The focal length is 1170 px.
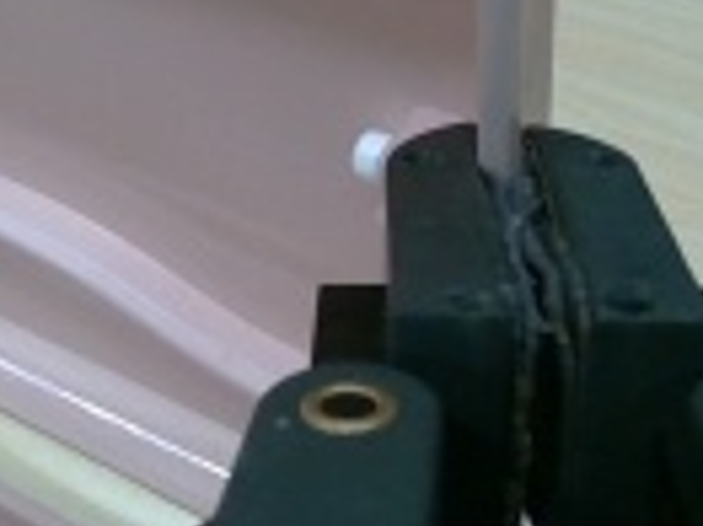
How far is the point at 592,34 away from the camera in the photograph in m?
0.488

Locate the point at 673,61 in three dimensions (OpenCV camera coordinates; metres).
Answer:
(0.134, -0.084, 0.474)

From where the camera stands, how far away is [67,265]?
8.36 inches

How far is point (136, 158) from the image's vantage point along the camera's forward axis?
19.6 cm

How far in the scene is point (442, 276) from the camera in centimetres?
8.2

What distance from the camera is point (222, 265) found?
0.654ft

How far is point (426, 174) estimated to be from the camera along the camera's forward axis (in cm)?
9.8

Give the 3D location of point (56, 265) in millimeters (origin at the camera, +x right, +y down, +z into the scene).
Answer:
(-53, 0, 213)

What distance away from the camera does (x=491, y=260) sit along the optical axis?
8.4 centimetres

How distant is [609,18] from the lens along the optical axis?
1.624ft

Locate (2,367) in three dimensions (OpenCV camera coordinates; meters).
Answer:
(-0.065, 0.019, 0.225)

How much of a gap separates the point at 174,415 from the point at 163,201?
0.040 metres

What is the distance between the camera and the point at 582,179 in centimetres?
9.5
